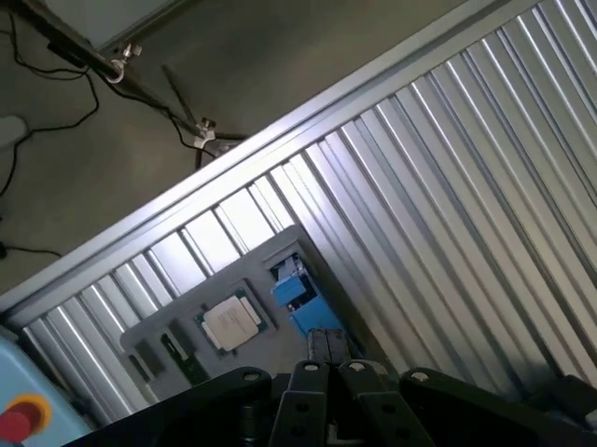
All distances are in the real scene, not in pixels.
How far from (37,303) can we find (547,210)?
504 millimetres

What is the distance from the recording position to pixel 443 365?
362 millimetres

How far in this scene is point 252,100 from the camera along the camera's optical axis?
3.785 ft

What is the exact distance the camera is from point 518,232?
0.356 meters

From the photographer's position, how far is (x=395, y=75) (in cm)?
34.8

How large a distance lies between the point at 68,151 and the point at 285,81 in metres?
0.730

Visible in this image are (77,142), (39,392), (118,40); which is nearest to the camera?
(39,392)

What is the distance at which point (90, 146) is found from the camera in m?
1.166

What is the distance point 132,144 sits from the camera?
1.167 m

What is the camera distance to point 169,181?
1174 millimetres

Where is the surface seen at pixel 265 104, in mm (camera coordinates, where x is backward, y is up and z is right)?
(-1154, 388, -102)

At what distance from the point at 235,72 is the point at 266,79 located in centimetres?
10.0

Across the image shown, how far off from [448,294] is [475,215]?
0.268 ft

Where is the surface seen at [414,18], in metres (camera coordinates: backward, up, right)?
(-1.157, 0.668, 0.371)

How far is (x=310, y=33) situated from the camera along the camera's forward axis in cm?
114.9

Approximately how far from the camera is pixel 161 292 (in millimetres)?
353

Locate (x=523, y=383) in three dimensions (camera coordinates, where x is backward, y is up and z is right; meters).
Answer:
(-0.363, -0.156, 0.226)

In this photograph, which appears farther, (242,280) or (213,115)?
(213,115)

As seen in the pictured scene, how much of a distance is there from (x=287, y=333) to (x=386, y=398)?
10.70 inches

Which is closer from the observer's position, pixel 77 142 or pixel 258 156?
pixel 258 156

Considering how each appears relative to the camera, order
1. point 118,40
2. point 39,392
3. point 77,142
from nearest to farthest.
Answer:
point 39,392 → point 118,40 → point 77,142

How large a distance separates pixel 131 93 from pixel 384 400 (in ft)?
1.552
